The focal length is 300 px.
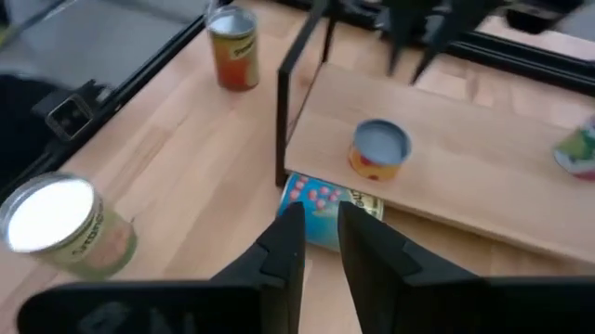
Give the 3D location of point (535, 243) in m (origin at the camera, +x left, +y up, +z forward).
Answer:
(-0.247, -0.079, 0.315)

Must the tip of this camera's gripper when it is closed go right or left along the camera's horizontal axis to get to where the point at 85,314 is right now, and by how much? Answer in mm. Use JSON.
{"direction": "left", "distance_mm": 35}

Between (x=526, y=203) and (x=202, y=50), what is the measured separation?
0.511 meters

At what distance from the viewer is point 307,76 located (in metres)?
0.495

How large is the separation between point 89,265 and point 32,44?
6.369 feet

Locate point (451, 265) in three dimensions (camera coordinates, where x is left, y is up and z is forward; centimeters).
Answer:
(-3.2, -2.0, 6.2)

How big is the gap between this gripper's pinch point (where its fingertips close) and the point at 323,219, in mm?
186

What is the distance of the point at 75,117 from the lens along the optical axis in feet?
1.222

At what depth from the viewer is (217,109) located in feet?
1.437

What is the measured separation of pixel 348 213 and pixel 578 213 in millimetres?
390

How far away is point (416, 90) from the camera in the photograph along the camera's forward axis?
0.428 m

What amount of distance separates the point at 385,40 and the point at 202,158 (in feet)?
1.337

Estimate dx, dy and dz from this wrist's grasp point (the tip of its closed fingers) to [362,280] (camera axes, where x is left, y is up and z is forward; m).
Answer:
(-0.006, -0.011, -0.029)

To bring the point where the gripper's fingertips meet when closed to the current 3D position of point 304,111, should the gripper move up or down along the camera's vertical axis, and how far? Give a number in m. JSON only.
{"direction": "up", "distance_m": 0.091}

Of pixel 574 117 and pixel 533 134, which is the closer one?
pixel 533 134

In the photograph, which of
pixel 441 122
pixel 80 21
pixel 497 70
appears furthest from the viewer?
pixel 80 21

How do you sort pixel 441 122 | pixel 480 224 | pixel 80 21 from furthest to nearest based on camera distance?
pixel 80 21
pixel 441 122
pixel 480 224

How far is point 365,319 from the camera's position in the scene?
7.8 cm

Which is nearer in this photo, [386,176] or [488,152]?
[386,176]

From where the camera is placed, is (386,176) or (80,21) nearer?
(386,176)

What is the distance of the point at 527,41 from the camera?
0.585 meters

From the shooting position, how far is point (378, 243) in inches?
2.85

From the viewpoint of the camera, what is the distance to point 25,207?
242 mm

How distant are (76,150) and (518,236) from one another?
1.737 feet

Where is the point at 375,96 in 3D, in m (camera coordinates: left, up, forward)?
(-0.104, 0.098, 0.414)

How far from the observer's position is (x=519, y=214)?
13.06 inches

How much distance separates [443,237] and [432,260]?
0.332m
